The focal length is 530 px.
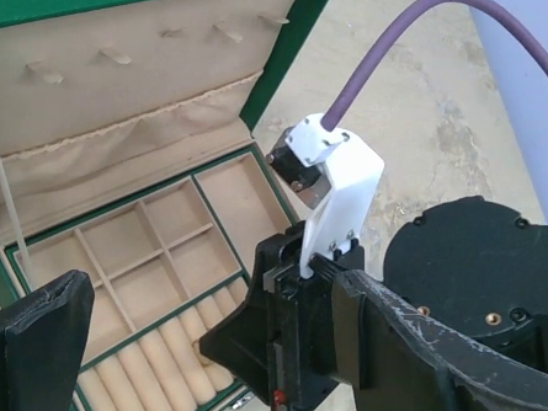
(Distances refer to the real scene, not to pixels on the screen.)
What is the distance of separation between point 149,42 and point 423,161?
454 mm

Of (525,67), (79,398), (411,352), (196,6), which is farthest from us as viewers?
(525,67)

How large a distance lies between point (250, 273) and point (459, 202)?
0.25 meters

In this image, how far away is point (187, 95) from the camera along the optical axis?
36.5cm

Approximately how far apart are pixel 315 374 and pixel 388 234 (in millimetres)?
327

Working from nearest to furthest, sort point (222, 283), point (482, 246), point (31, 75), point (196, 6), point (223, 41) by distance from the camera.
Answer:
point (482, 246) → point (31, 75) → point (196, 6) → point (223, 41) → point (222, 283)

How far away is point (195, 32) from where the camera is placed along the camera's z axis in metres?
0.31

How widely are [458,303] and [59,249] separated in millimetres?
269

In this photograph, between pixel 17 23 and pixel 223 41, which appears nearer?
pixel 17 23

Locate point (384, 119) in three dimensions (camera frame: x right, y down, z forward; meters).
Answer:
(0.134, -0.105, 0.652)

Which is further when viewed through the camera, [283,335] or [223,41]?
[223,41]

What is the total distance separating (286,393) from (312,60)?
0.43m

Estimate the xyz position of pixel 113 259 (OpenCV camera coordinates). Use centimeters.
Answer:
(-11.4, 3.8, 37.1)

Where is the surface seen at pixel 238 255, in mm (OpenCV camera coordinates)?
(-28, 38, 409)

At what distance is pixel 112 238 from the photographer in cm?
37.4

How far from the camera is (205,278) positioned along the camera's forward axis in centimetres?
40.3

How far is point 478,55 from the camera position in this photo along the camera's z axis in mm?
824

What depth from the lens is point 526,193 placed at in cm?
77.1

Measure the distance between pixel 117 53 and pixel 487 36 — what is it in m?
0.79

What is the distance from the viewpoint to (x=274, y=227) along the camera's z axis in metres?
0.46

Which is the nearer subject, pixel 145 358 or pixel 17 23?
pixel 17 23

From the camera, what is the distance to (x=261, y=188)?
0.45 meters

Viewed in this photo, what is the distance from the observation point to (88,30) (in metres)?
0.25
